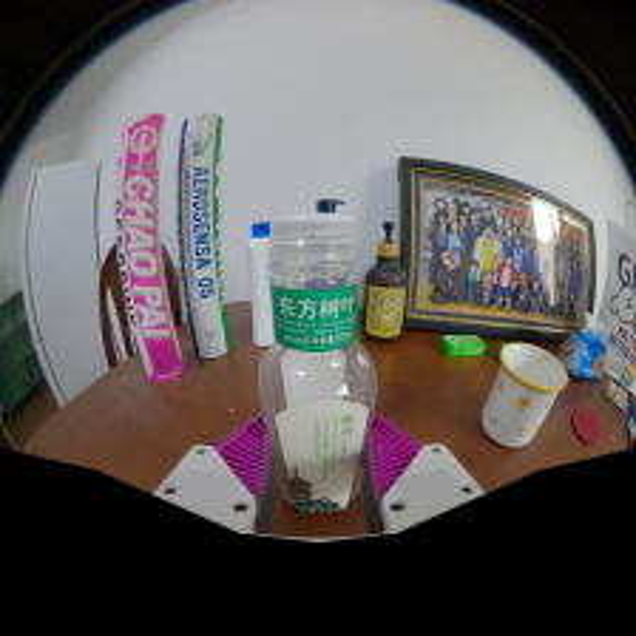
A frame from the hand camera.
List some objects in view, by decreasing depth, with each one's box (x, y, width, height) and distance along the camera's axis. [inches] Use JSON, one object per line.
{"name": "framed group photo", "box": [398, 156, 198, 185], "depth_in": 15.8}
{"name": "brown pump bottle", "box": [363, 221, 43, 120], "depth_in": 14.9}
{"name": "green box", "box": [440, 335, 48, 23], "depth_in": 14.5}
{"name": "white bottle with blue cap", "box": [247, 221, 28, 125], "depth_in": 13.8}
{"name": "pink shuttlecock tube", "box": [116, 114, 69, 269], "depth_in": 8.9}

